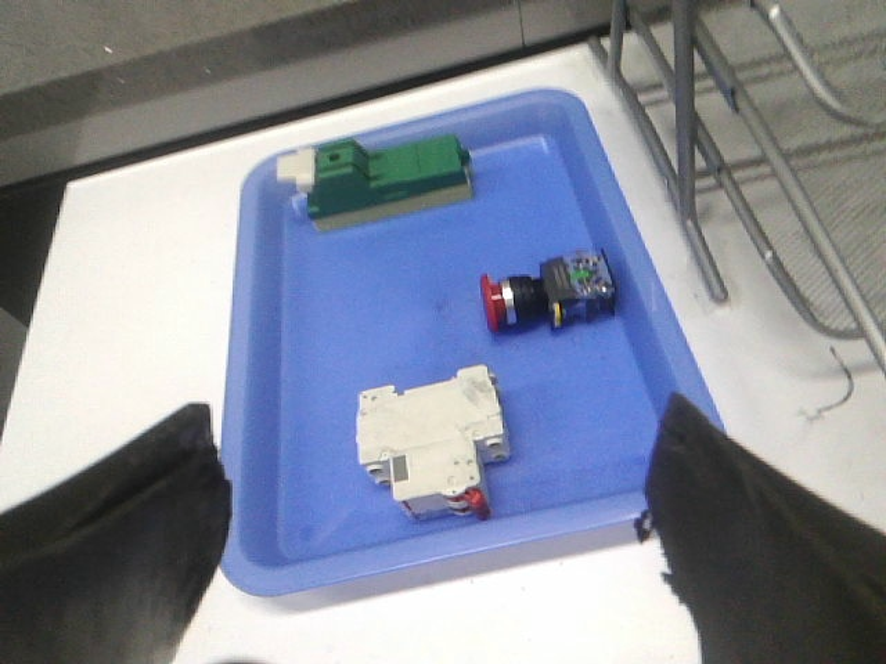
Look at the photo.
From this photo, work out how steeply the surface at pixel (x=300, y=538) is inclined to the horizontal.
5 degrees

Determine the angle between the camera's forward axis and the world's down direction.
35 degrees

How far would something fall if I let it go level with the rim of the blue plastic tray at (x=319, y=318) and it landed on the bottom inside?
29 millimetres

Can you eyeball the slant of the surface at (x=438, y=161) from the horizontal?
6 degrees

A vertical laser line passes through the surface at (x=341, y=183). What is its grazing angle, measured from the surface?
5 degrees

